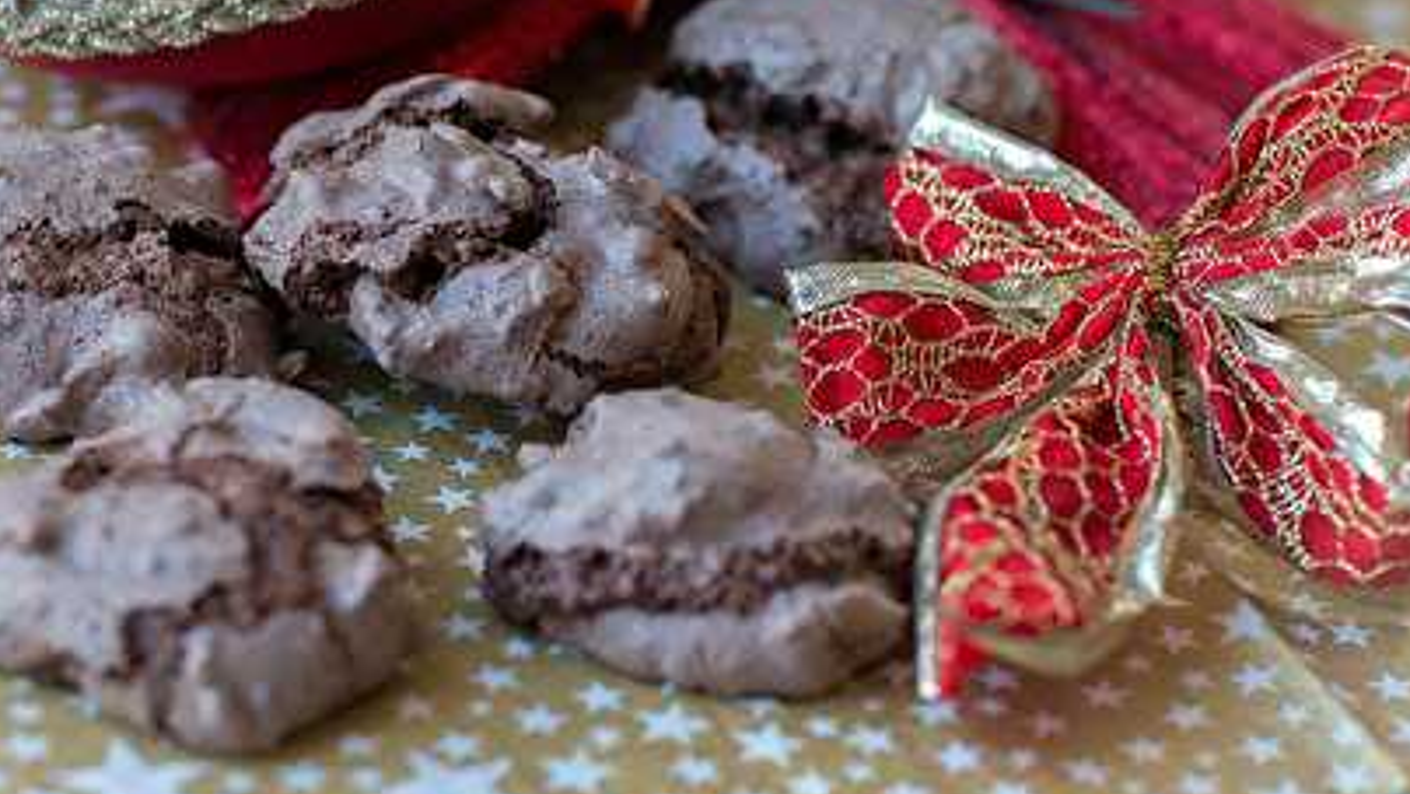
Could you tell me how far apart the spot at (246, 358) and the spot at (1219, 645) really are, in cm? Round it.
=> 10
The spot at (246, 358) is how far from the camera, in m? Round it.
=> 0.37
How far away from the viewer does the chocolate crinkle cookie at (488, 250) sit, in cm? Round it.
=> 36
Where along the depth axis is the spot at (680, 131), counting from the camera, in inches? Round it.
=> 16
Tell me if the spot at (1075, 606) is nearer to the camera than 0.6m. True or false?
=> True.
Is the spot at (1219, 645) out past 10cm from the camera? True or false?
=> True.
